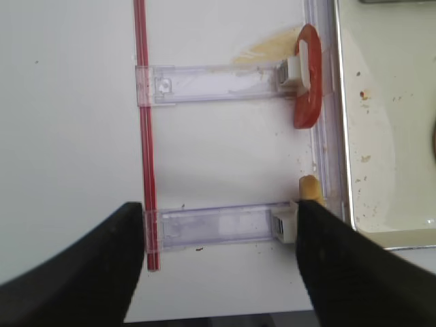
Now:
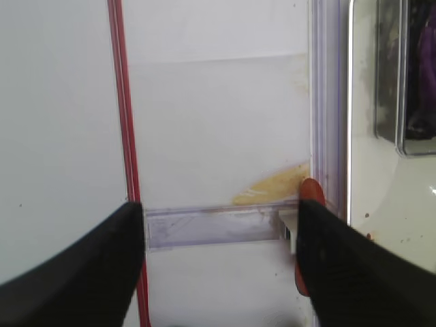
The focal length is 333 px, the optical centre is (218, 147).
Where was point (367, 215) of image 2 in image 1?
[358, 74]
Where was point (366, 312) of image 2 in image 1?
on the gripper
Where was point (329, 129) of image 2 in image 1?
out of view
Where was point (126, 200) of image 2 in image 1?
[135, 58]
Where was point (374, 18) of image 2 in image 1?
out of view
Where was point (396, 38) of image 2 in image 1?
out of view
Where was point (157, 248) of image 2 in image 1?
[163, 104]
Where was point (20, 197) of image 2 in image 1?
[37, 53]
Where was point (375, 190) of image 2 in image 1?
[363, 50]
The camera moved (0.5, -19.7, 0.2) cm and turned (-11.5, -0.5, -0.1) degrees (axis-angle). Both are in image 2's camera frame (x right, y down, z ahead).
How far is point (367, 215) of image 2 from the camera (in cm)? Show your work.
In image 1: (358, 74)
Lens distortion: small
With the camera's turn undone = (358, 74) rotated by (11.5, 0.5, 0.1) degrees = (371, 0)
Shift in y = 0 - 215 = -215 px
Pixels from centre = 0 - 147 = -147 px
Depth = (focal length · move down - pixels from centre · move ahead) / shift = (333 · (-19.7) - (-147) · 0.2) / (-215) = (-6560.1 - (-29.4)) / (-215) = -6530.7 / (-215) = 30.4 cm
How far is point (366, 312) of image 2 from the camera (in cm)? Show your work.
In image 1: it moves with the camera, so can't triangulate
Depth ≈ 7.0 cm
